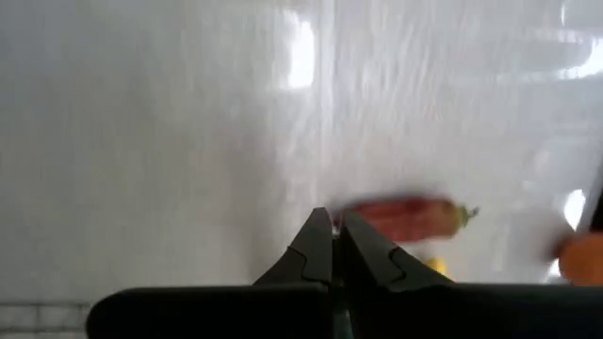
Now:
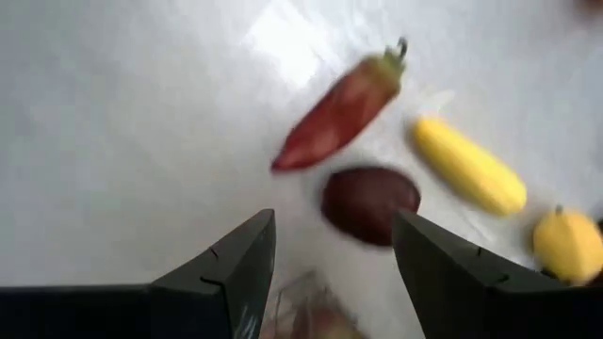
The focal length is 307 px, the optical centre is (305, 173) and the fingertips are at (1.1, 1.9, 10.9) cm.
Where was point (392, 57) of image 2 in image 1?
[465, 213]
